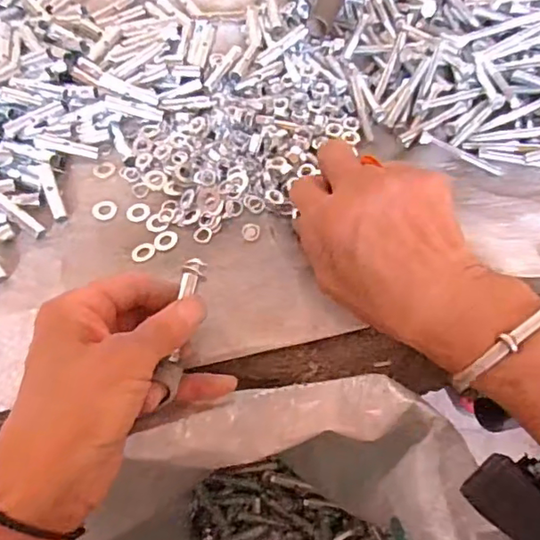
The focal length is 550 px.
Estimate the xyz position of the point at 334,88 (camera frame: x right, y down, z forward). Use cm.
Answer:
(4.8, -13.4, 40.6)

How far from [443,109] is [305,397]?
23.2cm

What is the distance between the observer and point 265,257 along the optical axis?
34.0 cm

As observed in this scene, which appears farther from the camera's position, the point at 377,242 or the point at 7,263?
the point at 7,263

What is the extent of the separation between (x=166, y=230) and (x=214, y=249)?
0.123 feet

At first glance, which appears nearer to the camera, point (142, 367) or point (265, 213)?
point (142, 367)

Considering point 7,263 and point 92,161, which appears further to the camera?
point 92,161

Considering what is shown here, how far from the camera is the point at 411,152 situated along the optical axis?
0.382m

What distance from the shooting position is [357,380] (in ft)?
1.005

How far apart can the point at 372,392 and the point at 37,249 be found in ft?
0.753

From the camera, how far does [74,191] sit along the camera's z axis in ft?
1.251

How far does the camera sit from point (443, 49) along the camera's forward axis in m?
0.397

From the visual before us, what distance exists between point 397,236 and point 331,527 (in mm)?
286

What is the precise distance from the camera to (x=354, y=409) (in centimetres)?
30.2

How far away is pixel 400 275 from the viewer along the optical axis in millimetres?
275

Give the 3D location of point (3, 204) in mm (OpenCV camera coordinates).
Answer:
(-176, -43, 365)

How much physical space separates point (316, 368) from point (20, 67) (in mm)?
308

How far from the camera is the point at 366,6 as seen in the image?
1.512ft

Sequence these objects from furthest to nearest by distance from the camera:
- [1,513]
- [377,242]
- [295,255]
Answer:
[295,255]
[377,242]
[1,513]

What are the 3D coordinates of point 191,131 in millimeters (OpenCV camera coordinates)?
(-56, -98, 388)

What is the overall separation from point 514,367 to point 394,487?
0.105 meters

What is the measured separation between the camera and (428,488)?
287 millimetres

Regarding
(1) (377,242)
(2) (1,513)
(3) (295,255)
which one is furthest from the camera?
(3) (295,255)
